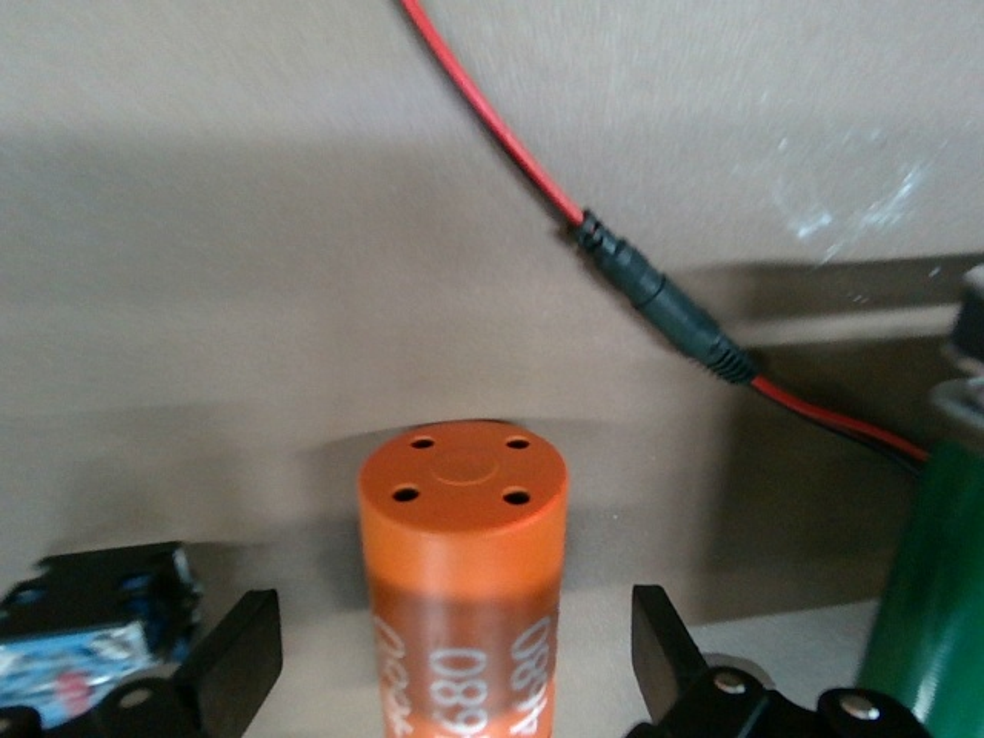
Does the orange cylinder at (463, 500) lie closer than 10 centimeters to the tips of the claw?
Yes.
